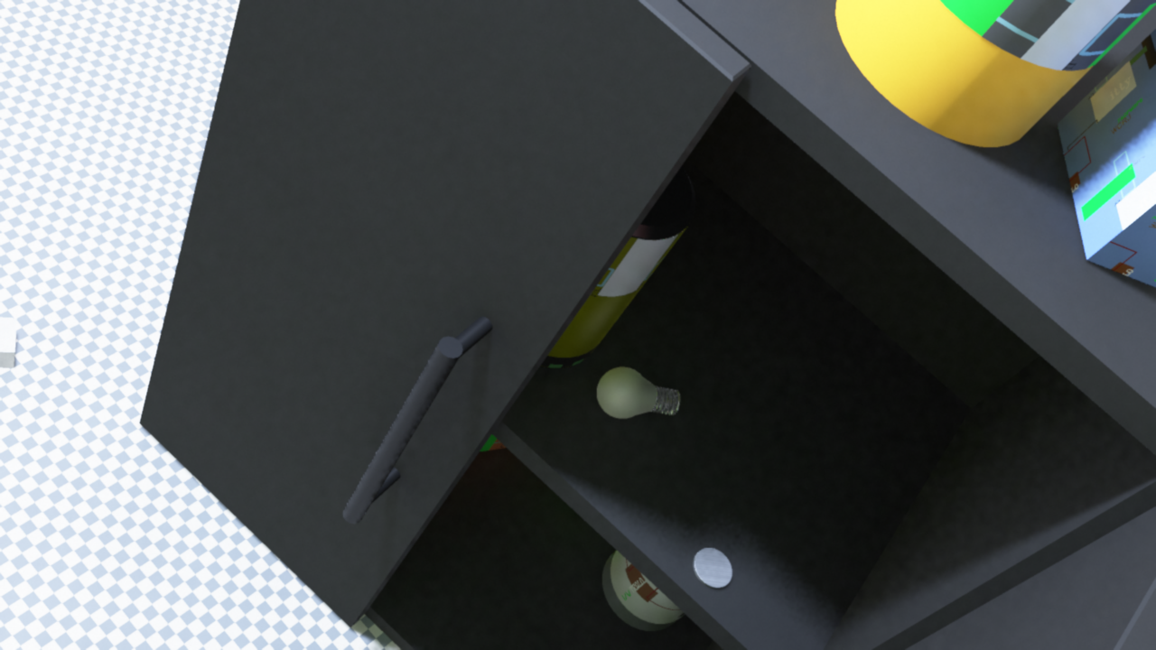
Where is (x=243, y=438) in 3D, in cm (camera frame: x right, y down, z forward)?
(-20.4, 6.9, 73.3)

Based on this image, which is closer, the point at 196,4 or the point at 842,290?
the point at 842,290

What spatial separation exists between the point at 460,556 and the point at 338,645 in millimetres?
103

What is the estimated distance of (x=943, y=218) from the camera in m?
0.403

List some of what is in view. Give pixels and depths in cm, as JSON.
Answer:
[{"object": "bulb", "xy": [634, 394], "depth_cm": 61.0}]

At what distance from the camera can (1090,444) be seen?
493mm

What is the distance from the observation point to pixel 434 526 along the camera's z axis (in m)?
0.840

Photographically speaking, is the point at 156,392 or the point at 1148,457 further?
the point at 156,392

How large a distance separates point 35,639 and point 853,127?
57.1 centimetres

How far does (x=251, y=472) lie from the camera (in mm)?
751

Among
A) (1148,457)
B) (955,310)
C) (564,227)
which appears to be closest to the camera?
(1148,457)

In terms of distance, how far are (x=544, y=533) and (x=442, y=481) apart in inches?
10.01

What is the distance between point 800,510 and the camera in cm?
64.3

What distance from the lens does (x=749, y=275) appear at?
2.388 ft

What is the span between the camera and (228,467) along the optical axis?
76.6 centimetres

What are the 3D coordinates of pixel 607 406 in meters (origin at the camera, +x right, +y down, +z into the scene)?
(0.015, 0.042, 0.614)

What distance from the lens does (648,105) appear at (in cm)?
42.5

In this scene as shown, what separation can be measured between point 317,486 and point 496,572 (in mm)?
178
